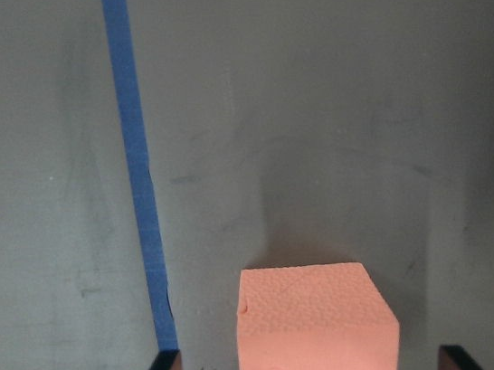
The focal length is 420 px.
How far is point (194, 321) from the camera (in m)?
0.211
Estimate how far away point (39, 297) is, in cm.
20.4
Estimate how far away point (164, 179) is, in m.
0.193
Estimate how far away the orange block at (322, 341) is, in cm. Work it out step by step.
Actual size ≈ 5.8 cm
Opposite edges: (237, 341), (398, 341)
Size in pixels = 398 - 237 = 161 px
Depth = focal length × actual size / size in pixels = 420 × 5.8 / 161 = 15.1 cm
